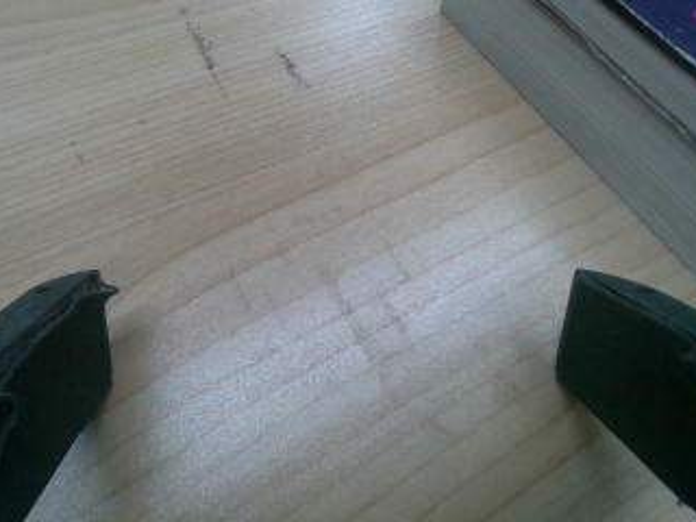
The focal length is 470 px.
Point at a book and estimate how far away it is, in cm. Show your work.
Location: (644, 120)
Opposite edges: (587, 162), (684, 68)
Size in pixels = sqrt((684 - 587)**2 + (162 - 68)**2) = 135 px
Actual size ~ 2.9 cm
Distance = focal length * actual size / size in pixels = 470 * 2.9 / 135 = 10.1 cm
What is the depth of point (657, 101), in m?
0.099
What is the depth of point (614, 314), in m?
0.071
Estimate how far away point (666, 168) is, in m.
0.103
